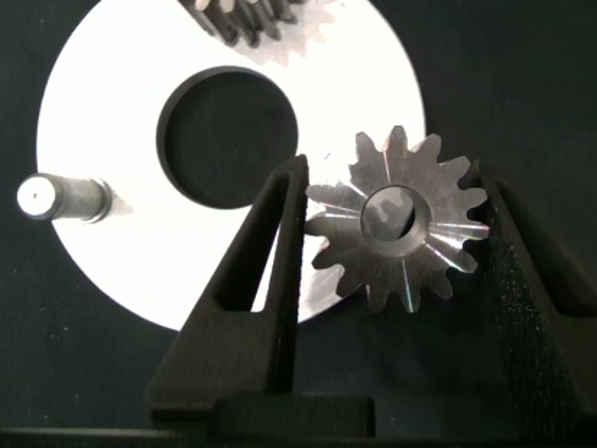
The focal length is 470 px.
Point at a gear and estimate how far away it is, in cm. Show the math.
Pixel: (399, 262)
Edges: (337, 288), (457, 157)
Size in the image = √((457 - 337)² + (288 - 157)²) = 178 px
Actual size ≈ 4.1 cm
Depth = focal length × actual size / size in the image = 470 × 4.1 / 178 = 10.8 cm
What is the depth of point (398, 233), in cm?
11.3
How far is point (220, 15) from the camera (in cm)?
14.8
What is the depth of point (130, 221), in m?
0.165
